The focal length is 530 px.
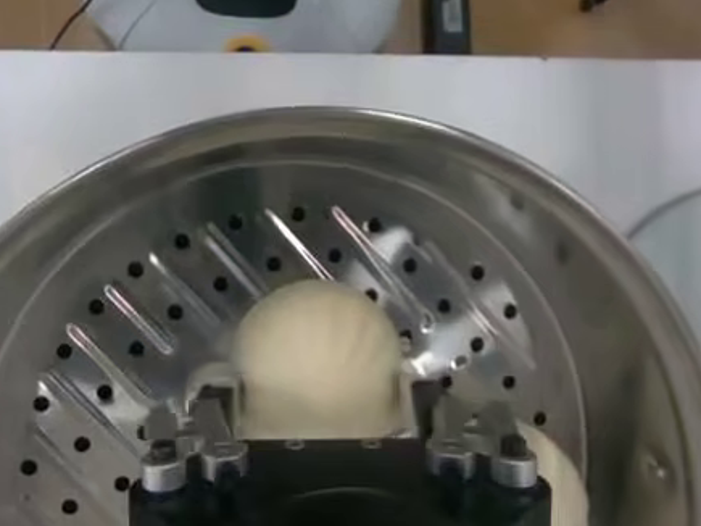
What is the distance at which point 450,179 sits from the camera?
0.762ft

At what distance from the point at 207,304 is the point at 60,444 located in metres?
0.088

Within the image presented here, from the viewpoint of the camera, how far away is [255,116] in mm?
161

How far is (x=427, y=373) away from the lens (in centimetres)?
24.9

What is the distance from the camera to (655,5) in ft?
4.444

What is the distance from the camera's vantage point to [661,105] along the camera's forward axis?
1.488ft

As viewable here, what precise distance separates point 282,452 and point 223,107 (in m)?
0.279

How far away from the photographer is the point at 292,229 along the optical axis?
0.766 ft

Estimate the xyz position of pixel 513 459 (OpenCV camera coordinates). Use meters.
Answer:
(0.045, 0.054, 0.152)

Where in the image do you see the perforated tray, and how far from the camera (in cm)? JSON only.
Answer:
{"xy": [115, 365], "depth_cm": 21.8}

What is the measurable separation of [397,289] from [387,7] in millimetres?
811

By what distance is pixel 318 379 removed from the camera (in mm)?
230

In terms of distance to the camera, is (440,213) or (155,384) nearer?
(155,384)

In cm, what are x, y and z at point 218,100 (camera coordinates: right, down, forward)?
(-9.4, -11.4, 36.9)

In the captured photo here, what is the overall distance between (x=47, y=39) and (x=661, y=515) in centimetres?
120.4

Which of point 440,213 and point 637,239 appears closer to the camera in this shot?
point 440,213

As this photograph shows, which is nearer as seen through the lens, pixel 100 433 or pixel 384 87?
pixel 100 433

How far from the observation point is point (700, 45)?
4.532 ft
